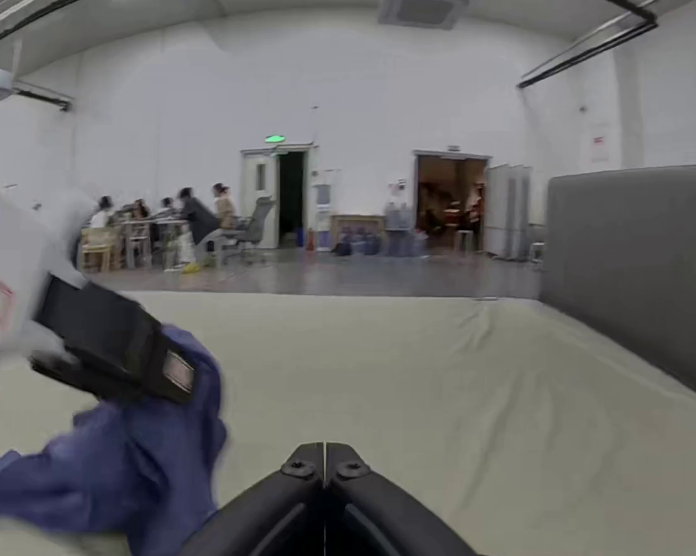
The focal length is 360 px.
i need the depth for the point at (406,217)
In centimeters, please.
About 677.3 cm
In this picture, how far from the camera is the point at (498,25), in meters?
About 6.262 m
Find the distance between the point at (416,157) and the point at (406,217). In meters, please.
About 1.317 m
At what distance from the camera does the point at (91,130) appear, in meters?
About 6.473 m
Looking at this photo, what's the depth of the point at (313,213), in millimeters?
About 6925 mm
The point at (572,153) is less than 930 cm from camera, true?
Yep
